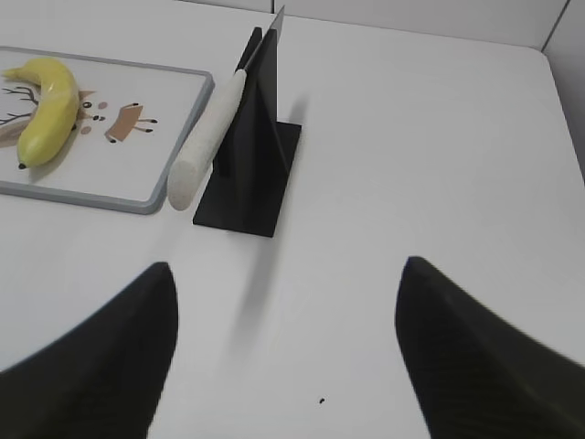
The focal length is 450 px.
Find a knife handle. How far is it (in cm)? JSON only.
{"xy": [199, 148], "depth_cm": 28.4}
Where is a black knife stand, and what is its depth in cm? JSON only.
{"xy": [252, 162], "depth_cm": 41.1}
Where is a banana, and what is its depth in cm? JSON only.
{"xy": [47, 132], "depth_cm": 45.1}
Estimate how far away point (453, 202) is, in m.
0.456
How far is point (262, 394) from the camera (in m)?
0.336
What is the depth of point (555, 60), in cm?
63.6
